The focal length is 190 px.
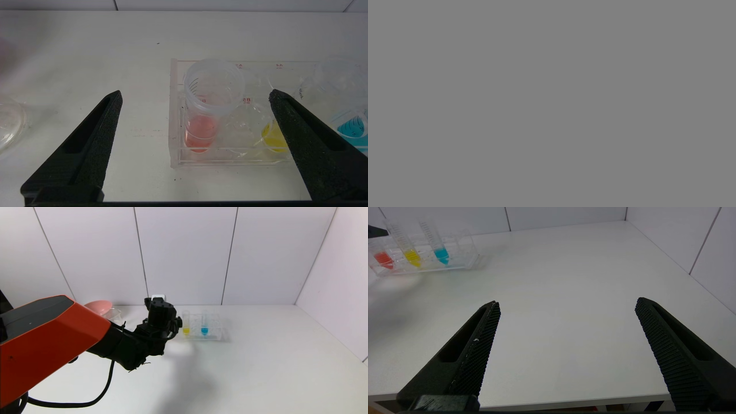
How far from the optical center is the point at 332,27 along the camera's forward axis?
0.312 m

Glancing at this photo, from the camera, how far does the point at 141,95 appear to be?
0.241 m

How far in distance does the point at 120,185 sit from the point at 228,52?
0.229 m

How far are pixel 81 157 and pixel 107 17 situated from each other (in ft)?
1.017

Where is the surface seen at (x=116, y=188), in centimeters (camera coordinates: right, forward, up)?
(-6.6, 18.6, -8.7)

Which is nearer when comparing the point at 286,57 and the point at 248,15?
the point at 286,57

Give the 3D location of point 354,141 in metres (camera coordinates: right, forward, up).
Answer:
(0.162, 0.172, -0.037)

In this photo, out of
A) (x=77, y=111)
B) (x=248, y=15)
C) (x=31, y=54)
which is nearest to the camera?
(x=77, y=111)

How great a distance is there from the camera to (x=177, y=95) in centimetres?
24.0

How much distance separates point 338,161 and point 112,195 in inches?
7.32

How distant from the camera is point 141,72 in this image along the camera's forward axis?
260mm

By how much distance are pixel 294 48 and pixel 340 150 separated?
26.1 cm

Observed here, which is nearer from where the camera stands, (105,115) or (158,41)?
(105,115)

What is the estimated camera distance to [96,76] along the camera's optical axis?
0.254m

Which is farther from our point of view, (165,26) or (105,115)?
(165,26)

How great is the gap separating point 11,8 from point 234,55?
389 millimetres

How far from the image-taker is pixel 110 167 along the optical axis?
0.196 metres

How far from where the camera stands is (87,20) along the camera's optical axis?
311 millimetres

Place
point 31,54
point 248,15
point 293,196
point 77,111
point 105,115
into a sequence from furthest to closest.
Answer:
1. point 248,15
2. point 31,54
3. point 77,111
4. point 293,196
5. point 105,115

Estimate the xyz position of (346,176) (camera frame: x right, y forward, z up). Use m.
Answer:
(0.056, 0.062, -0.025)

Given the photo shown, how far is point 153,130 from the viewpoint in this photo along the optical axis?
0.218 meters

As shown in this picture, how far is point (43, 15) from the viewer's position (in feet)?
1.039
